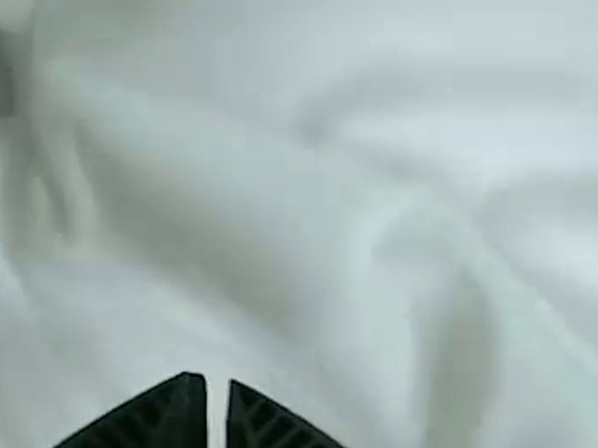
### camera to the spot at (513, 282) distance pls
16.8 centimeters.

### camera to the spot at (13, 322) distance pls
15.7 centimeters.

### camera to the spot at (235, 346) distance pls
16.3 centimeters.

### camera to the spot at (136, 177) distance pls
15.6 centimeters.

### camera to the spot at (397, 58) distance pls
15.8 centimeters.

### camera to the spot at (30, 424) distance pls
16.1 centimeters.

